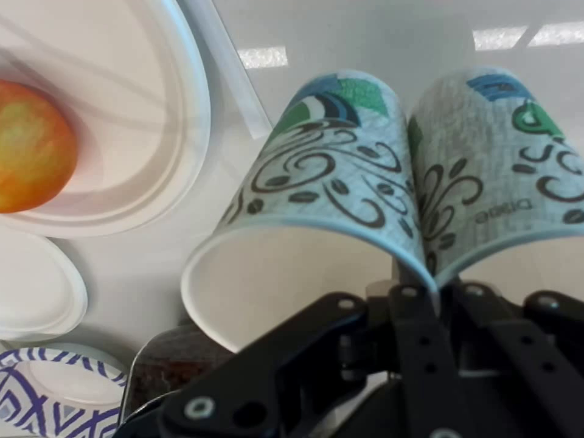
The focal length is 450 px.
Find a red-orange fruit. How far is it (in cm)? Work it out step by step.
Pixel: (8, 146)
Edges: (12, 81), (12, 212)
Span in pixels = 212 − 81 = 131 px
Physical span ≈ 7.6 cm
Distance = focal length × physical span ÷ span in pixels = 450 × 7.6 ÷ 131 = 26.1 cm
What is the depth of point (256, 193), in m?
0.139
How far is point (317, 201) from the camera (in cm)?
13.0
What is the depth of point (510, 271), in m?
0.175
